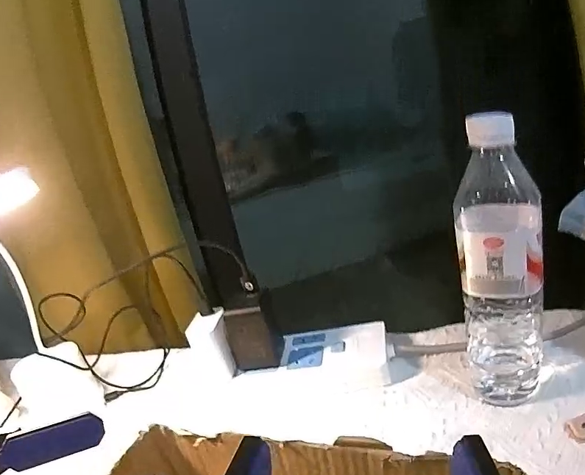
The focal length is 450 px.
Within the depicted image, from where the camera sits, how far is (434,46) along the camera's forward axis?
844 mm

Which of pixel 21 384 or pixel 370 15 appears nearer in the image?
pixel 21 384

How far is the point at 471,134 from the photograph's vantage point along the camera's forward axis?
0.278 m

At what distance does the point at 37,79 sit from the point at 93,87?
0.087 m

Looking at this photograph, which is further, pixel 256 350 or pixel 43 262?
pixel 43 262

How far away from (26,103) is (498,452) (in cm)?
64.4

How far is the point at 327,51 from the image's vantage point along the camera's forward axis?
79.9 centimetres

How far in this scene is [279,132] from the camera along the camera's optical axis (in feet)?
2.681

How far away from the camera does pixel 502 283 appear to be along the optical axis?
281 mm

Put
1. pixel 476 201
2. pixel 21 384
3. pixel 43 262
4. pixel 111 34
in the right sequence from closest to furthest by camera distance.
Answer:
pixel 476 201 < pixel 21 384 < pixel 111 34 < pixel 43 262

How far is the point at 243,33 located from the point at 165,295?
0.464 m

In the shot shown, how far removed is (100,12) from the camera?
19.12 inches

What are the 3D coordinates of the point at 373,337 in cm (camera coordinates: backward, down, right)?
(-41.7, 9.5, 7.6)

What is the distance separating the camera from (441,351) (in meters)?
0.408

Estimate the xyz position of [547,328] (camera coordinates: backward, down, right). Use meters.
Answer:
(-0.390, 0.083, 0.250)

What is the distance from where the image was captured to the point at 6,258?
1.272ft

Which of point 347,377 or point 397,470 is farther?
point 347,377

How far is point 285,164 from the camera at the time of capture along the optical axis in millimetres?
839

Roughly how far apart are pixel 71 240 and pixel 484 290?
1.713 ft

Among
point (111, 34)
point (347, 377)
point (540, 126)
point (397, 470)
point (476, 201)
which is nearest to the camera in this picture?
point (397, 470)

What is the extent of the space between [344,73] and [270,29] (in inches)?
6.48

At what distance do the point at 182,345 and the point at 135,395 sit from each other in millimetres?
229

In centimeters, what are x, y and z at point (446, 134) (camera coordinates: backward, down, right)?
(-90.1, -22.7, 31.3)
